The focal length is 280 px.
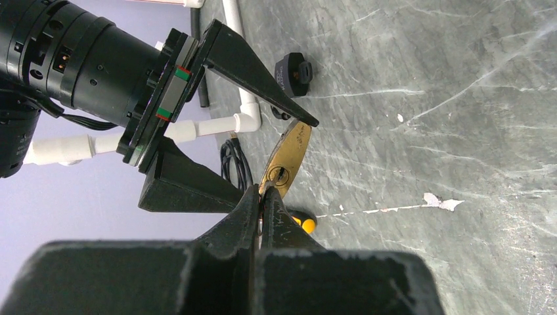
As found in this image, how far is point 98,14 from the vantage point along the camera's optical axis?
714 millimetres

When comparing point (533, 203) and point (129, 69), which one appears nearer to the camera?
point (129, 69)

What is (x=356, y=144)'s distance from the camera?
0.323m

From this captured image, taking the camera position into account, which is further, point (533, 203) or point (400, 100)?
point (400, 100)

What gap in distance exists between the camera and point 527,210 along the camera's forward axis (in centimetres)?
19.2

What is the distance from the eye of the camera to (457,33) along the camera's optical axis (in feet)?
0.698

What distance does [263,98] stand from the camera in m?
0.168

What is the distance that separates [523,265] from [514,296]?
27 mm

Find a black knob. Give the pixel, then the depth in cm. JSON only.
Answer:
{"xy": [305, 72], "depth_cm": 35.3}

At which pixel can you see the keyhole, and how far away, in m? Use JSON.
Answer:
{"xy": [278, 175], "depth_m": 0.173}

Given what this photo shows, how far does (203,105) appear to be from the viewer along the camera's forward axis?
79.0 centimetres

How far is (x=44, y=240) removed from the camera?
57.3 centimetres

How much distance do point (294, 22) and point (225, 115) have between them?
0.341 meters

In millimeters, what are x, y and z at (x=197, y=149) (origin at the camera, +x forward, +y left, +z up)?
(750, 213, 26)

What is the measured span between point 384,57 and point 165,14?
73.9 centimetres

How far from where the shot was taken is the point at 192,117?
770 mm

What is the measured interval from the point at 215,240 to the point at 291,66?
0.325 m

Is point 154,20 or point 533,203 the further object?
point 154,20

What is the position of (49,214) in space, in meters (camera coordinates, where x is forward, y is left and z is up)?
(0.584, 0.475, -0.116)
